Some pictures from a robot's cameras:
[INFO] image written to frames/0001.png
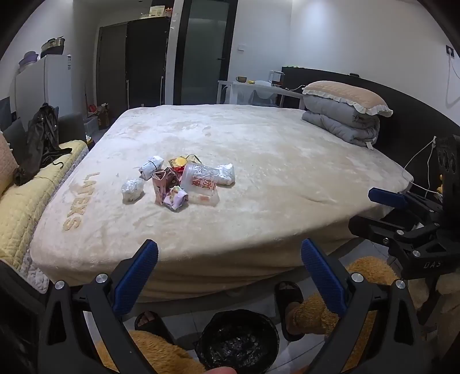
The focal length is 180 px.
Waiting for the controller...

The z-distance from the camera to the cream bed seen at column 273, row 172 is 0.53 meters.
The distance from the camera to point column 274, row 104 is 2.42 meters.
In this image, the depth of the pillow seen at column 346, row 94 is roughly 0.94 meters.
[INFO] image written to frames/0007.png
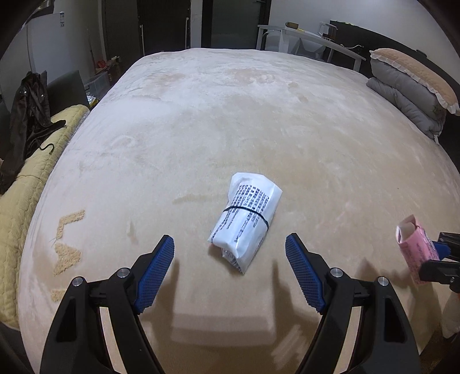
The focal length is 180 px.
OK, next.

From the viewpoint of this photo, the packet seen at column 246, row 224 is 0.13 meters away.
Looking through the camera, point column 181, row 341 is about 0.10 meters away.
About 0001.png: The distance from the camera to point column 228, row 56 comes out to 1.86 meters.
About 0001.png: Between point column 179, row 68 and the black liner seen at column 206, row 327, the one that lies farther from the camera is point column 179, row 68.
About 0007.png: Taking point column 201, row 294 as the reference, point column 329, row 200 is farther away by 0.06 meters.
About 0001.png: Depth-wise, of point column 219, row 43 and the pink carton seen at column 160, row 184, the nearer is the pink carton seen at column 160, row 184.
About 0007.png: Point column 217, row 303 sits 0.12 meters from the camera.
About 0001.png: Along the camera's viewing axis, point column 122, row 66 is 2.22 meters out.
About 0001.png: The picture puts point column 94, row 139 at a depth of 1.93 meters.
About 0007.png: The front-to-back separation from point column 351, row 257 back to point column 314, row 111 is 0.18 meters.
